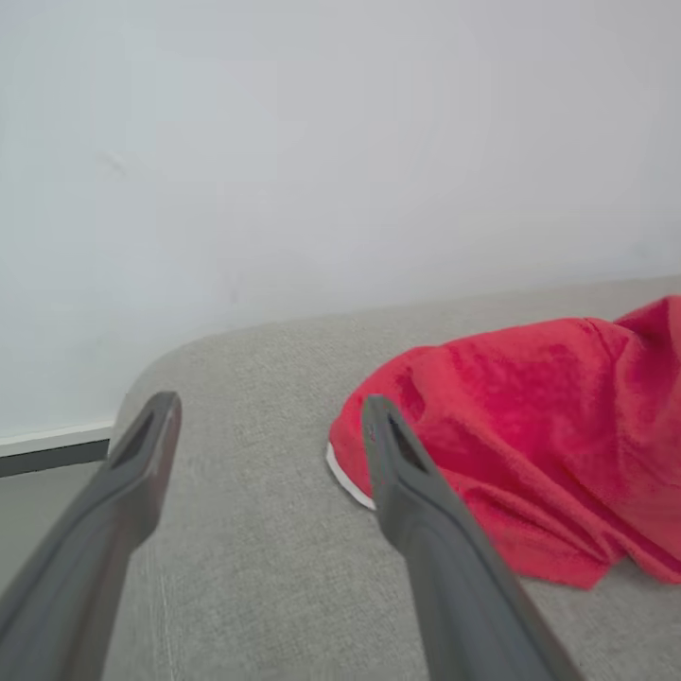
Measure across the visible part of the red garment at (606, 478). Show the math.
Physical span: about 10.5 cm
Opposite edges: (603, 320), (609, 567)
Span in pixels = sqrt((609 - 603)^2 + (567 - 320)^2) = 247 px
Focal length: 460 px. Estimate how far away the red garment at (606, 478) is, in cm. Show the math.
Distance = focal length * physical span / span in pixels = 460 * 10.5 / 247 = 19.6 cm
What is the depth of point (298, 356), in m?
0.342
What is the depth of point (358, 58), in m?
0.510
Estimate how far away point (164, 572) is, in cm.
23.0
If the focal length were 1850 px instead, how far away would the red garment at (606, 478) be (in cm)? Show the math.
Distance = focal length * physical span / span in pixels = 1850 * 10.5 / 247 = 78.6 cm
